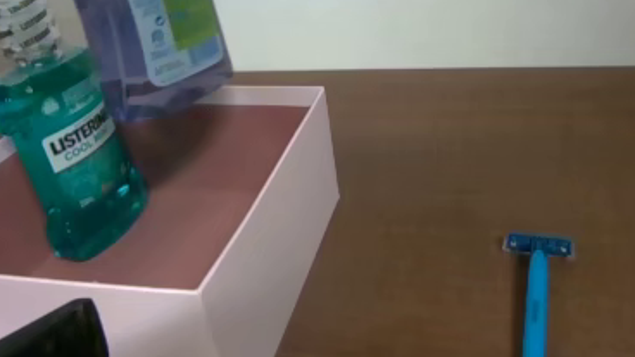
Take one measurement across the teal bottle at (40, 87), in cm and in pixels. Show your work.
Physical span ≈ 17.4 cm
Opposite edges: (3, 1), (109, 245)
Apparent span = √((109 - 3)² + (245 - 1)²) = 266 px
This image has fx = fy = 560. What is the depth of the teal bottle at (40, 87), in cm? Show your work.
Distance from the camera = focal length × physical span / apparent span = 560 × 17.4 / 266 = 36.6 cm
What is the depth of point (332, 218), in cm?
40.6
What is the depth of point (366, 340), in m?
0.306
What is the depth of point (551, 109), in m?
0.523
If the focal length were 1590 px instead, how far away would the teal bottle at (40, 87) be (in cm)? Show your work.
Distance from the camera = focal length × physical span / apparent span = 1590 × 17.4 / 266 = 104.0 cm
